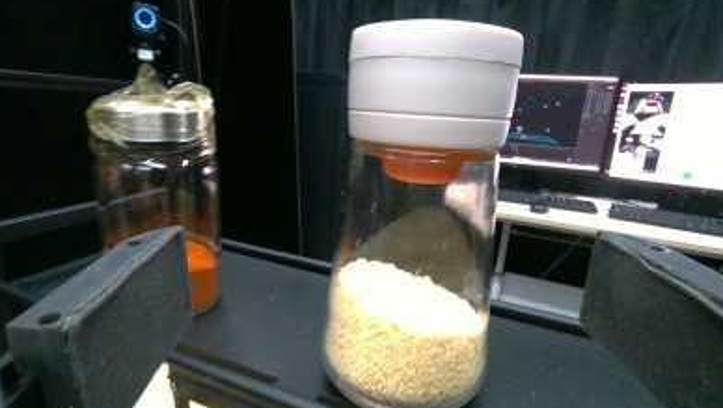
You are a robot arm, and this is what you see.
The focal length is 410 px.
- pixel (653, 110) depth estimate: 1.4 metres.
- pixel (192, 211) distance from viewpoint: 0.2 metres.
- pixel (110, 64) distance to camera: 1.1 metres.
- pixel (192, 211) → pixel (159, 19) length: 1.3 metres.
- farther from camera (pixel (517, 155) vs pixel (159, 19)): Pixel (517, 155).
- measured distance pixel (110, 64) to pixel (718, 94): 1.8 metres.
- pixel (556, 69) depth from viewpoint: 1.7 metres.
